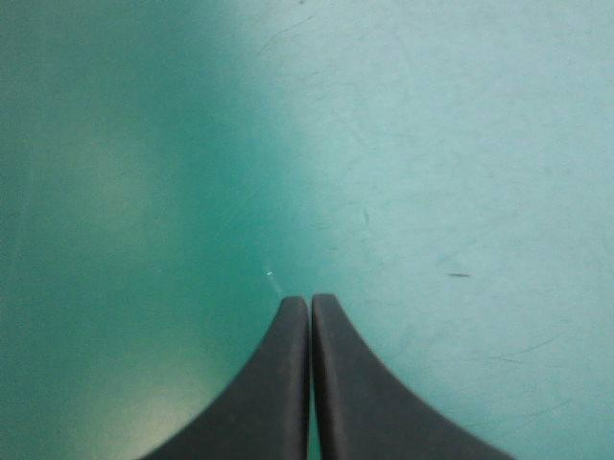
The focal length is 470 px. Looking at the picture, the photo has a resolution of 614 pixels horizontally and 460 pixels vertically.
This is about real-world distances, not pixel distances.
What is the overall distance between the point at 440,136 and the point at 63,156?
21.4cm

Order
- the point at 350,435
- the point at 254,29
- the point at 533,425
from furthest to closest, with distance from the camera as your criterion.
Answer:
the point at 254,29, the point at 533,425, the point at 350,435

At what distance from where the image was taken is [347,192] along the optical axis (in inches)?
9.92

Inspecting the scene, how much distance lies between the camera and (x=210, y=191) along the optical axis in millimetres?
262

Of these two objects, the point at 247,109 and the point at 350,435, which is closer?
the point at 350,435

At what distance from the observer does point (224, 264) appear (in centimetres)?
24.7

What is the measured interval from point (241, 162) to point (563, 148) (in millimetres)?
169

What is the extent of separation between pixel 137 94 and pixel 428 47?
17.3cm

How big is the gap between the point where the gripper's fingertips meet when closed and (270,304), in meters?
0.121

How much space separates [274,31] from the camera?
0.290 metres

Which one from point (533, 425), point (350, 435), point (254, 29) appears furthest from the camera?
point (254, 29)

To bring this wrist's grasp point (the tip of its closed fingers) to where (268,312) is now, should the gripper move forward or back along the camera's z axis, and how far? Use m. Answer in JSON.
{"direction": "forward", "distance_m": 0.117}

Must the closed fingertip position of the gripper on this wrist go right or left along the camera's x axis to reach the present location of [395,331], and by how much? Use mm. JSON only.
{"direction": "right", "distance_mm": 42}

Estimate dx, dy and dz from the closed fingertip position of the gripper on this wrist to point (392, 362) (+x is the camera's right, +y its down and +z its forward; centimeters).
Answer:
(4.0, 4.1, 10.2)

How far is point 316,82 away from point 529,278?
15.3 centimetres

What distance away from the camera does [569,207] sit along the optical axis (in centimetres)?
23.5

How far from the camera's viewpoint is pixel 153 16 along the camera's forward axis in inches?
11.98

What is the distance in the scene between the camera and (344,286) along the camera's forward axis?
0.775ft

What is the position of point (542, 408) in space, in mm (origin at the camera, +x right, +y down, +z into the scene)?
(104, 88, 209)

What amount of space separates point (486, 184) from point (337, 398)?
197 mm

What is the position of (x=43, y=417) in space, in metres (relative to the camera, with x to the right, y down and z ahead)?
(-0.126, 0.102, 0.232)

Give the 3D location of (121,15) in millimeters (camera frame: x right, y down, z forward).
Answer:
(-117, -123, 307)

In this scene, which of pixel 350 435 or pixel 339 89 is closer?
pixel 350 435

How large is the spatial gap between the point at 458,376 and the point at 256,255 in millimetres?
112

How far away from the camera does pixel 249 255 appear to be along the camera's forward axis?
24.7cm

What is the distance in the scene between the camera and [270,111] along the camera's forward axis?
0.273 m
